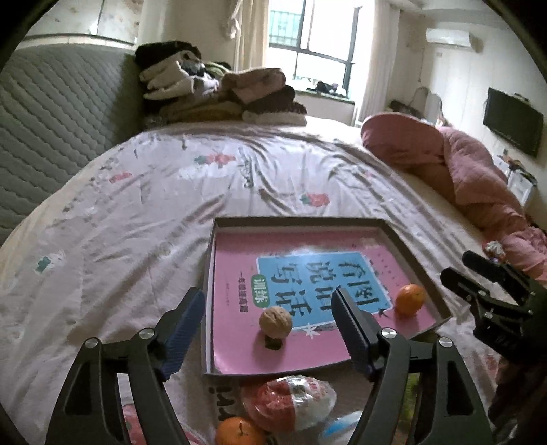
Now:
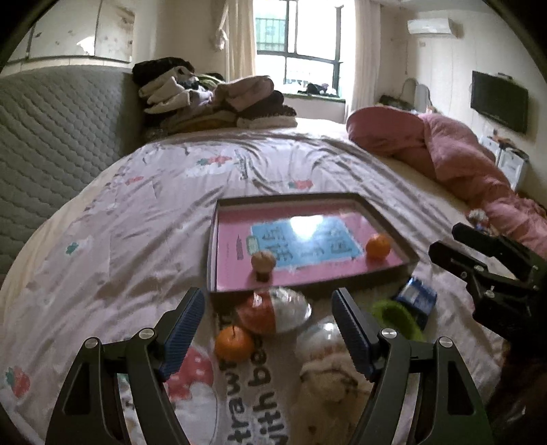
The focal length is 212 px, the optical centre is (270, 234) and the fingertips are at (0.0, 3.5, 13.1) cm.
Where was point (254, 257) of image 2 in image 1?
[264, 318]
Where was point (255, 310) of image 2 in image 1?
[270, 409]
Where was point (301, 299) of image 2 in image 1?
[326, 392]
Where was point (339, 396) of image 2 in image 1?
out of view
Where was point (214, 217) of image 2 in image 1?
[211, 243]
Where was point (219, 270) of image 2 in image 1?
[216, 327]
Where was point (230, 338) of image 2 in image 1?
[236, 436]
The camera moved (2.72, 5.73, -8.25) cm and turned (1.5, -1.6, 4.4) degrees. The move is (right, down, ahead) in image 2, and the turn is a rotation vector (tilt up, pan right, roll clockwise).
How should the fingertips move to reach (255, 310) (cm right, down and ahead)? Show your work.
In image 1: (270, 409)
Lens distortion: too large to triangulate
Depth ≈ 19.2 cm
Right of the camera ≈ -1.4 cm
Down from the camera ≈ 7.2 cm
Offset = (right, down, depth) − fingertips = (-1.4, 7.2, 19.2) − (0.0, 3.5, 13.1) = (-1.4, 3.7, 6.1) cm
Would closing now pinch that exact spot? no
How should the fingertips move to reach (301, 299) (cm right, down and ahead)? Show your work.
In image 1: (326, 392)
Lens distortion: too large to triangulate
Depth ≈ 20.5 cm
Right of the camera ≈ 3.1 cm
Down from the camera ≈ 6.5 cm
Offset = (right, down, depth) − fingertips = (3.1, 6.5, 20.5) − (0.0, 3.5, 13.1) = (3.1, 3.0, 7.4) cm
Would closing now pinch that exact spot? no
